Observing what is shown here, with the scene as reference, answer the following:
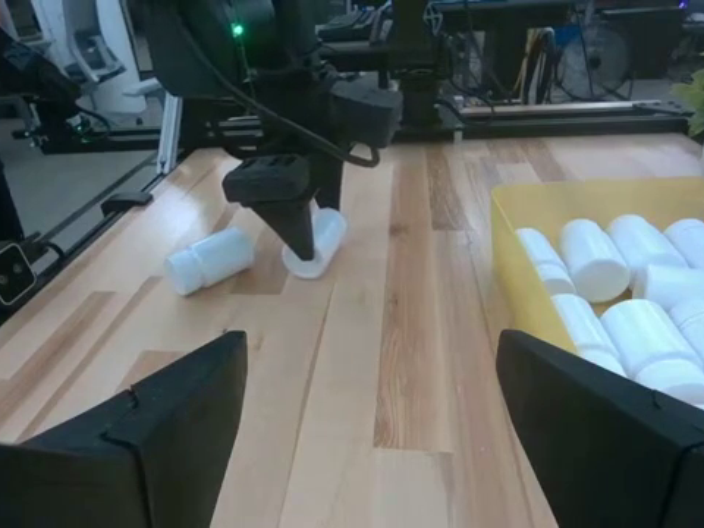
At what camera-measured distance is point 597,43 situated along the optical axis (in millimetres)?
2466

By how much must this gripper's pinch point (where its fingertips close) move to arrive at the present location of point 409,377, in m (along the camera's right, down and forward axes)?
(0.033, 0.056, 0.206)

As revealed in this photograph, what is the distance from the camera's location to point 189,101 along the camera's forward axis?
0.735m

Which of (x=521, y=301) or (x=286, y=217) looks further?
(x=286, y=217)

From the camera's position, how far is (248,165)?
324 mm

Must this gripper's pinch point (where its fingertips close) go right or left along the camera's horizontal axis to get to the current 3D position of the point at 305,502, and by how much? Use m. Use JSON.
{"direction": "left", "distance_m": 0.029}

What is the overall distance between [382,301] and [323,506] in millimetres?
178

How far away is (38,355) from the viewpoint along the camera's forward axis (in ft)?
1.133

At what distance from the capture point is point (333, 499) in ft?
0.800

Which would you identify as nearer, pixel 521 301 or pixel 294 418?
pixel 294 418

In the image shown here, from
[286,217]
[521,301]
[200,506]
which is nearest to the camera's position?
[200,506]

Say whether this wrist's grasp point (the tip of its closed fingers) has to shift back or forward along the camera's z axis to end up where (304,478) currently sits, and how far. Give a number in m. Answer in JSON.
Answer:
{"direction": "forward", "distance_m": 0.145}

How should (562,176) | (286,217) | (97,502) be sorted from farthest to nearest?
(562,176) > (286,217) > (97,502)

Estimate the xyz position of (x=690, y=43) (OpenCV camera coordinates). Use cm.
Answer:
(186.4, -122.0, 270.5)

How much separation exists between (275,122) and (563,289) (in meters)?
0.232

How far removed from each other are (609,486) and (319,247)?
341 millimetres

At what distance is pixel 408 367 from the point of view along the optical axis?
32.3cm

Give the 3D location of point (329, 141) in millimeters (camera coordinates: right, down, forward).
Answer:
(-18, -92, 359)

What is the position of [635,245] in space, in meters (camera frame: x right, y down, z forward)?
(0.218, -0.014, 0.374)

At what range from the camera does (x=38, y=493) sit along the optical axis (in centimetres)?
4.1

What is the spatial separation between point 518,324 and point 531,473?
11.3 cm

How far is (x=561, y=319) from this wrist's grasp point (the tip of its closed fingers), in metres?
0.182

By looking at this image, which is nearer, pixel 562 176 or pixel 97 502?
pixel 97 502

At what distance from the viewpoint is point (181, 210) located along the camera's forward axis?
559mm

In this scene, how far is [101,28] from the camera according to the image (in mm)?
3349

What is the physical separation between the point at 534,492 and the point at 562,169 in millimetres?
457

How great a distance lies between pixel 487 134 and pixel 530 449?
68.8 cm
